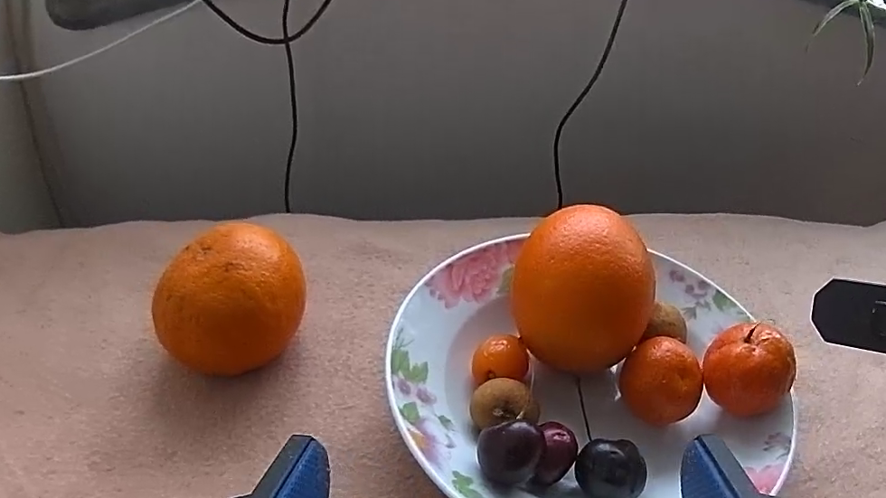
depth of the large orange at (584, 283)
A: 9in B: 14in
Answer:
A
Depth reading at the floral plate?
A: 10in B: 5in C: 4in D: 7in
Answer:
A
Does the large orange at (584, 283) fit in 5in of space side to side?
A: No B: Yes
Answer:
B
